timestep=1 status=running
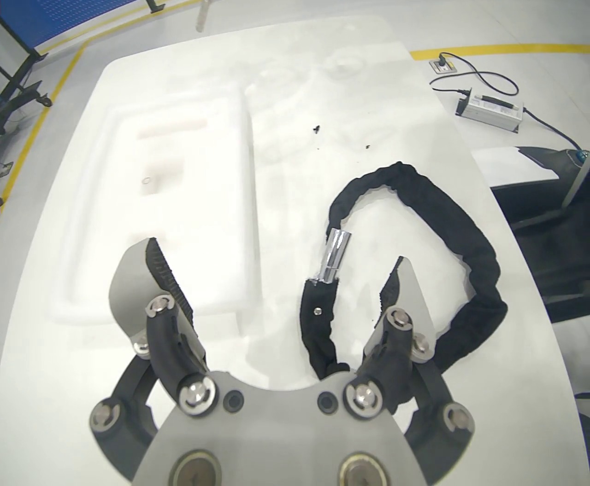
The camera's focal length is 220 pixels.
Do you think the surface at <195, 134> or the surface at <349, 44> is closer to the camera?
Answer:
The nearer one is the surface at <195, 134>.
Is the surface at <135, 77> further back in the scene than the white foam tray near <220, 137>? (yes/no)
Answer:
yes
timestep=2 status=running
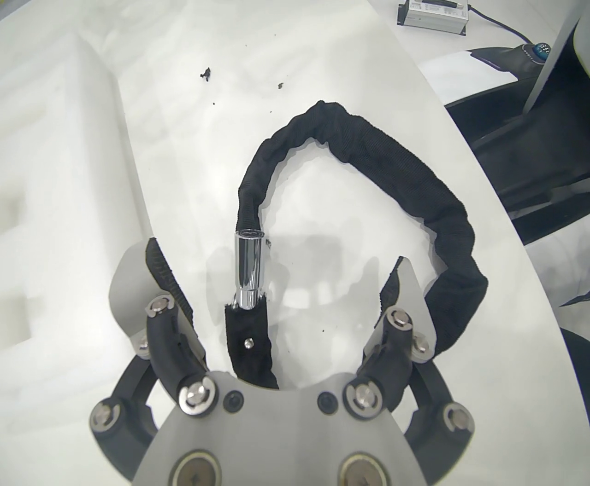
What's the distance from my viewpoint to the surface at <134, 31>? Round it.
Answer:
The camera is 23 cm from the surface at <134, 31>.
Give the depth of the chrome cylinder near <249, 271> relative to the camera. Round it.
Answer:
Close to 13 cm.
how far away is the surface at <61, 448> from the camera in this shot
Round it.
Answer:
It's roughly 15 cm from the lens.
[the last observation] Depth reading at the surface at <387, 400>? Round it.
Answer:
Maybe 6 cm.
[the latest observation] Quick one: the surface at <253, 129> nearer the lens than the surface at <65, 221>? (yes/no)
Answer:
no
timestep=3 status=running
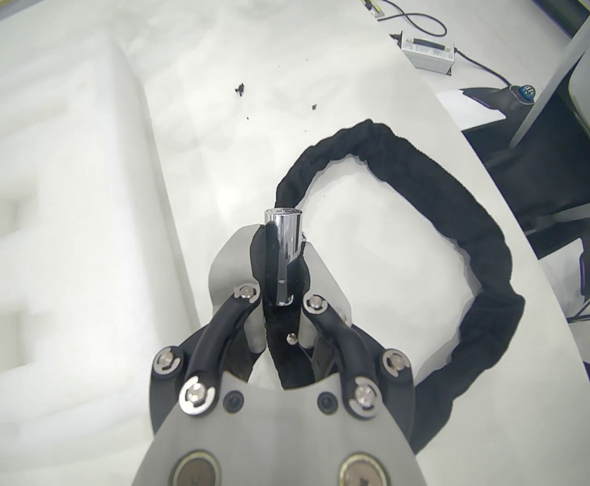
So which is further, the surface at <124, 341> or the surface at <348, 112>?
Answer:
The surface at <348, 112> is the farther one.
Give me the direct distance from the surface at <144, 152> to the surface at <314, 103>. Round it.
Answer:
16 cm or so.
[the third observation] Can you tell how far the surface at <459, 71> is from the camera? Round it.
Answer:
The camera is 96 cm from the surface at <459, 71>.
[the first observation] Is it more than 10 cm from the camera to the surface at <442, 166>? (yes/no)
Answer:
yes
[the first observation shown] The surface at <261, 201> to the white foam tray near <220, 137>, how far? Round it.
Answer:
Best guess: 9 cm.
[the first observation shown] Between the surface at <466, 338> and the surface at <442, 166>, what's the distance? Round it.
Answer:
About 20 cm, straight-line.
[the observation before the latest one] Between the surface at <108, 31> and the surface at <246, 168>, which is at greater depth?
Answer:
The surface at <108, 31> is further.
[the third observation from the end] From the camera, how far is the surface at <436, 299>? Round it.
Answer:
Maybe 20 cm.
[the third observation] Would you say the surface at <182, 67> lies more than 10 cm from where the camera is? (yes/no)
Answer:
yes
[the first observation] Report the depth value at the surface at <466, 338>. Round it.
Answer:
Maybe 17 cm.
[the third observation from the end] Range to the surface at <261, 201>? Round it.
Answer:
Roughly 27 cm.
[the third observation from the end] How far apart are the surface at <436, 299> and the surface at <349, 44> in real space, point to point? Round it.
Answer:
It's about 45 cm.
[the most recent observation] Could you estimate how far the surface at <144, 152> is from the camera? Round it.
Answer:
Depth: 18 cm.
